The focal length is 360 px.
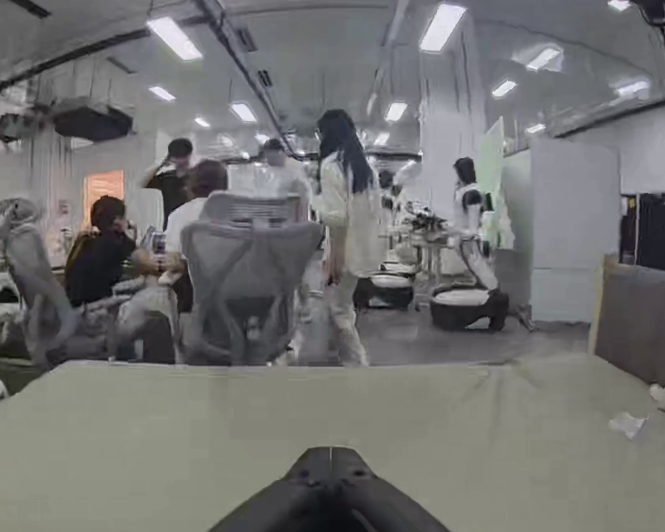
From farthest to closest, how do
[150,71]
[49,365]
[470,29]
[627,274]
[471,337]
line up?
[150,71] > [470,29] > [471,337] > [49,365] > [627,274]

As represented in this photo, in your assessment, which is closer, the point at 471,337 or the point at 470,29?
the point at 471,337

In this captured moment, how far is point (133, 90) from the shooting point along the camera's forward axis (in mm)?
6324

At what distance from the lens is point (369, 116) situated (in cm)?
750.6

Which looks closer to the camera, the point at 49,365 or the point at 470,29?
the point at 49,365

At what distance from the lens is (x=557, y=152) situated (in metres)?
2.752

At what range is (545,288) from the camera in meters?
2.934

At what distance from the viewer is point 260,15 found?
5533 mm

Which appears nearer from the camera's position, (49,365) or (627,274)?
(627,274)

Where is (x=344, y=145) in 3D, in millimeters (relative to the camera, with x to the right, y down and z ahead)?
(64, -633, 1802)

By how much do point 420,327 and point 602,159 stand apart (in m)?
2.421

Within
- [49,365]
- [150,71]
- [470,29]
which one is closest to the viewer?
[49,365]

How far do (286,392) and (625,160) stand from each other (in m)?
8.233

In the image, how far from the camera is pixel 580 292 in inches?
113.04

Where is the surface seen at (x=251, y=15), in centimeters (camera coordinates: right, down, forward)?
(-146.4, -468.3, 551.1)

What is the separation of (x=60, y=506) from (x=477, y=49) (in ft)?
23.723

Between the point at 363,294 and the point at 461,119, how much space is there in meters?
3.829

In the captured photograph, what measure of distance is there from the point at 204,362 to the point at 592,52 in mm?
8938

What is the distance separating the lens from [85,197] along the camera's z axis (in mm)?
6222

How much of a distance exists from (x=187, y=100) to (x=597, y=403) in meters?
8.261

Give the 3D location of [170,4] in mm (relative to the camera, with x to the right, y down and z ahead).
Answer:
(-2144, -3606, 3680)

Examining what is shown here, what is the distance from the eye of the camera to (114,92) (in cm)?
590.8

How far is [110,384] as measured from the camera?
912 mm
